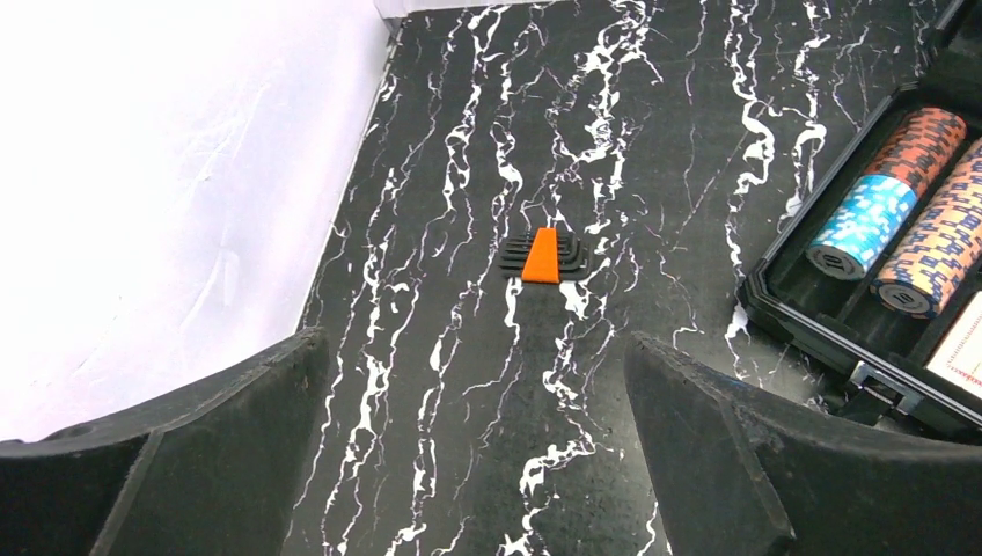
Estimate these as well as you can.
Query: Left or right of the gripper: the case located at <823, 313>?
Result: Relative to the end effector, the case located at <823, 313> falls on the right.
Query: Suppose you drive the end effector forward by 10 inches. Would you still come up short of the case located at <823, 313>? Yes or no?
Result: no
